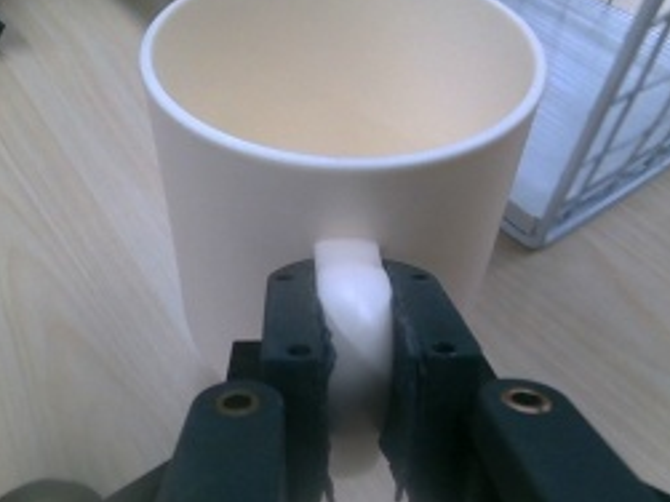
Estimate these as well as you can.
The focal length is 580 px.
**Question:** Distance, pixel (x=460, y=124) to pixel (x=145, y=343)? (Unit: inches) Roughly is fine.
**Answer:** 5 in

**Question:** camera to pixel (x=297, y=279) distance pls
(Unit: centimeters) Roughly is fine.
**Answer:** 10 cm

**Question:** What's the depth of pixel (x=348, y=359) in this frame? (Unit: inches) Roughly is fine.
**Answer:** 3 in

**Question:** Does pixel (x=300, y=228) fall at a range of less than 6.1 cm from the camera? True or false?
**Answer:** false

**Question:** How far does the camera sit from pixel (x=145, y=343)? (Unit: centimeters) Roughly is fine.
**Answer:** 20 cm

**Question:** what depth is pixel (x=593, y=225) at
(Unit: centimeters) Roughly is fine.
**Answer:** 24 cm

